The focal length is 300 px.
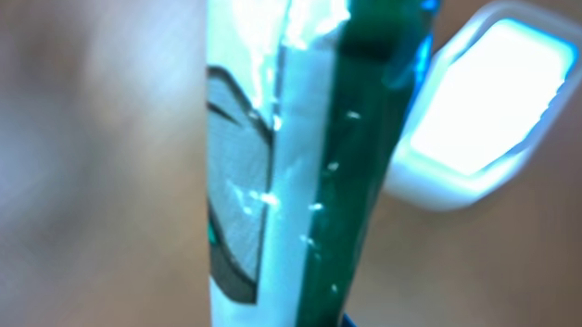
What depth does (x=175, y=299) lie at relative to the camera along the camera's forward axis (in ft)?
0.876

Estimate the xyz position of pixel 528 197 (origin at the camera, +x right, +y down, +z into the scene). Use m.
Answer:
(0.245, 0.035, 0.309)

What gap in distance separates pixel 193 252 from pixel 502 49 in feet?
0.996

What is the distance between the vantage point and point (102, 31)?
285mm

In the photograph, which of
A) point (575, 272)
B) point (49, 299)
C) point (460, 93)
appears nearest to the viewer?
point (460, 93)

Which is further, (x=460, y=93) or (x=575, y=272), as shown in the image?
(x=575, y=272)

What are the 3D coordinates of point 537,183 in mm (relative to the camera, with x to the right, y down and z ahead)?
(257, 21, 311)

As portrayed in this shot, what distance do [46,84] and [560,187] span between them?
1.705ft

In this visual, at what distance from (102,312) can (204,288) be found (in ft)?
0.295

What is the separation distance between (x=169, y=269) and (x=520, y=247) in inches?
13.53

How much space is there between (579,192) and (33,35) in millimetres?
567

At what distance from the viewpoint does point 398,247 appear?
291mm

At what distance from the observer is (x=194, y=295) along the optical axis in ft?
0.881

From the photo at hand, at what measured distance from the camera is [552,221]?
30.8cm

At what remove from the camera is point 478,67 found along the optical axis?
0.736 feet

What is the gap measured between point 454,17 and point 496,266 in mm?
263

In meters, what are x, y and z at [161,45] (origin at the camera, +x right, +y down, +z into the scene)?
(-0.126, -0.114, 0.289)

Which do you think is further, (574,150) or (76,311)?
(574,150)

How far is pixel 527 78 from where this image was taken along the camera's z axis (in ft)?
0.758

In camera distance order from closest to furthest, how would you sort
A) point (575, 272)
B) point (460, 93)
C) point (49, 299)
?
point (460, 93) < point (49, 299) < point (575, 272)

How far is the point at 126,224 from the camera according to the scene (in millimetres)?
269

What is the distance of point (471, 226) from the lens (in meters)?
0.300
